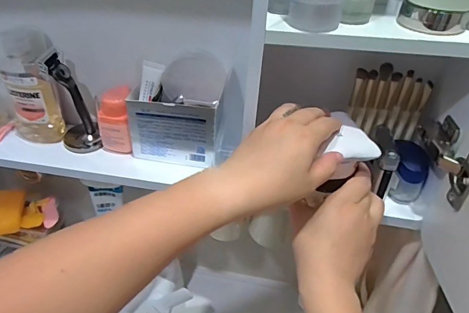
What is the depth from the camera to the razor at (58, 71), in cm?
51.8
